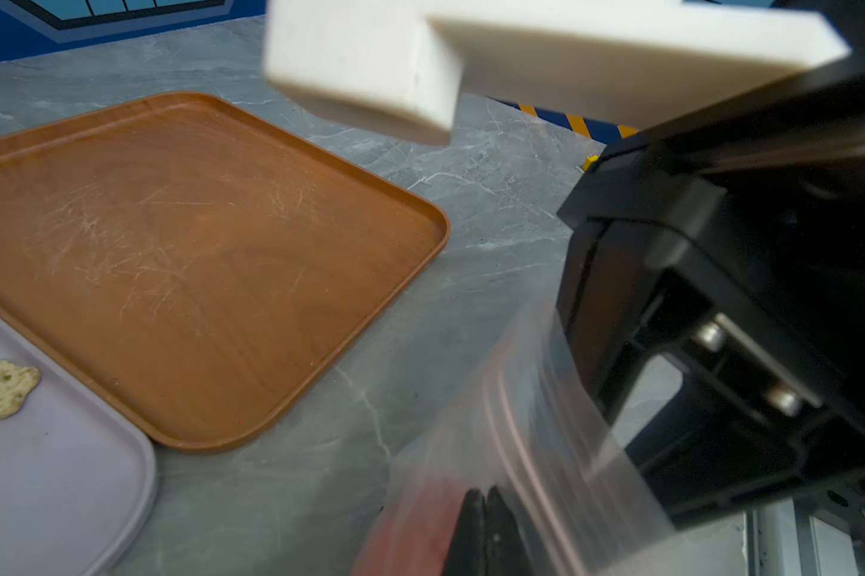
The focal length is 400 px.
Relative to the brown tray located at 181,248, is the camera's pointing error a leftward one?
no
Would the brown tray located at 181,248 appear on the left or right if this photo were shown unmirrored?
left
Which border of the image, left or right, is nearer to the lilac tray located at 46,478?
left
